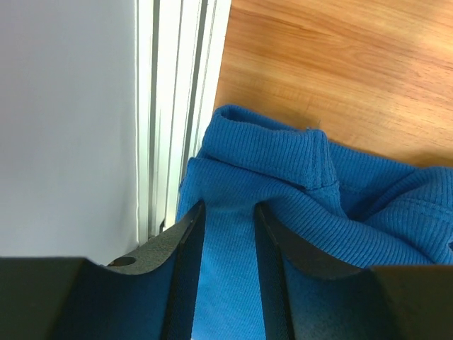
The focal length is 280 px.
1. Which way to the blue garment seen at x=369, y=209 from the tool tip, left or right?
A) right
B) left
A
